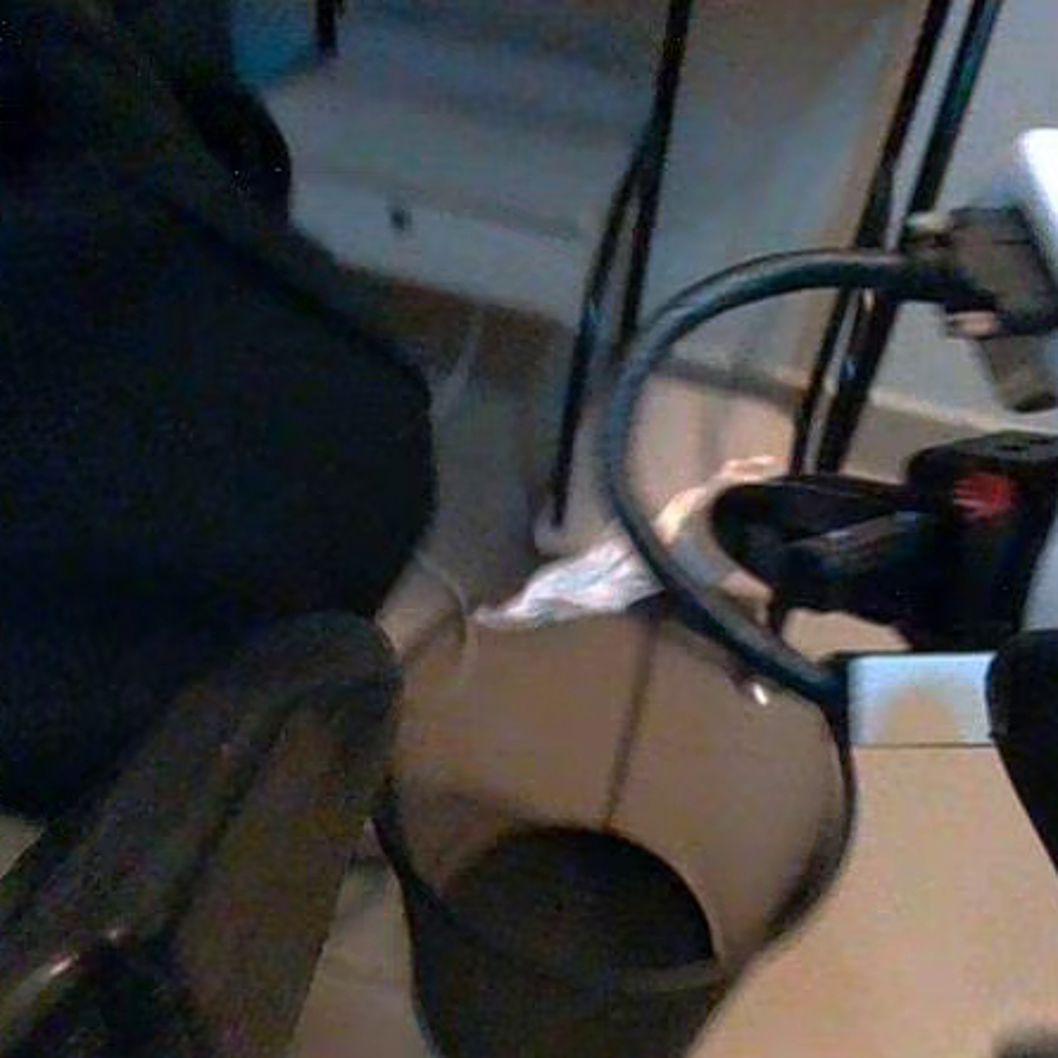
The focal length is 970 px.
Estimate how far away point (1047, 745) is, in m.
0.09
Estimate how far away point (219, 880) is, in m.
0.06
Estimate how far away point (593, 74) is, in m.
0.89
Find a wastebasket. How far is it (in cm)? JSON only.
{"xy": [614, 814], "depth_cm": 73.3}
